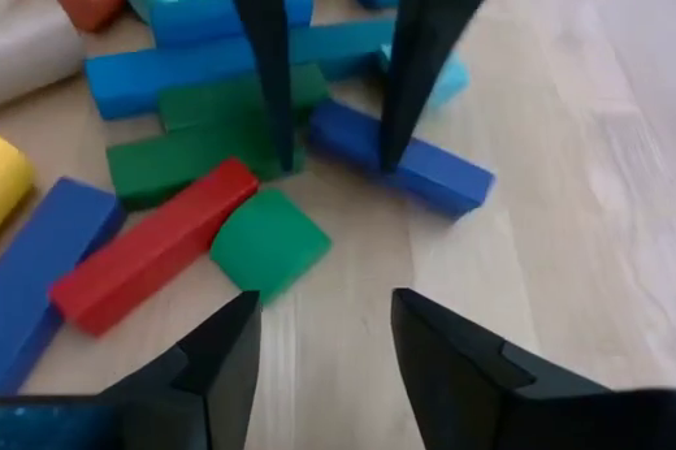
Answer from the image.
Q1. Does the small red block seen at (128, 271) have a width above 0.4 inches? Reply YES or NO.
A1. YES

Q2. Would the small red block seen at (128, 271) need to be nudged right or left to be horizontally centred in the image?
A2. Right

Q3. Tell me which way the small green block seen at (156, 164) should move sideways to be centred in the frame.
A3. Right

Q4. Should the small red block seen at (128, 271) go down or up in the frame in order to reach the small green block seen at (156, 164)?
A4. Up

